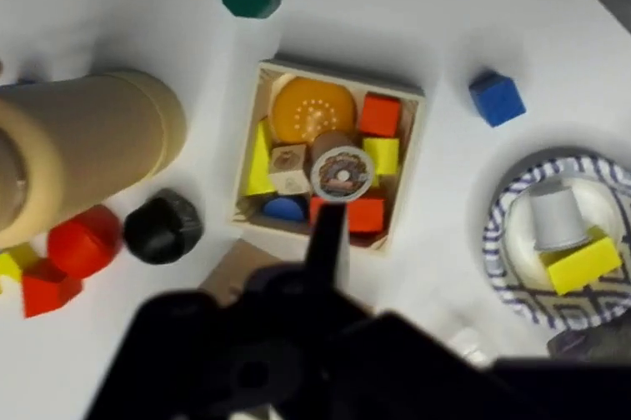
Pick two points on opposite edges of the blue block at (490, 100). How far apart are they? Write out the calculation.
Actual size: about 3.2 cm
Edge pixels: (477, 107), (516, 88)
Size in the image = sqrt((516 - 477)^2 + (107 - 88)^2) = 43 px
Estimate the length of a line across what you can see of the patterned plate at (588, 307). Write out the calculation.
Actual size: about 14.8 cm
Edge pixels: (563, 158), (582, 328)
Size in the image = sqrt((582 - 563)^2 + (328 - 158)^2) = 171 px
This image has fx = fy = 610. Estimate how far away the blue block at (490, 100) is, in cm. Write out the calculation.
Distance from the camera = focal length * actual size / size in the image = 610 * 3.2 / 43 = 45.4 cm
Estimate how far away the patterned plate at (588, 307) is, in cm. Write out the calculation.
Distance from the camera = focal length * actual size / size in the image = 610 * 14.8 / 171 = 52.8 cm
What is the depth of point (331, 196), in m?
0.487
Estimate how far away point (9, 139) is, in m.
0.324
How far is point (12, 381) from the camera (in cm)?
57.7
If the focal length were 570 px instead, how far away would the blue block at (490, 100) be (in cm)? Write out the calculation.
Distance from the camera = focal length * actual size / size in the image = 570 * 3.2 / 43 = 42.4 cm
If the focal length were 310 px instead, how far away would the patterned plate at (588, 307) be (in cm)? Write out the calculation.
Distance from the camera = focal length * actual size / size in the image = 310 * 14.8 / 171 = 26.8 cm
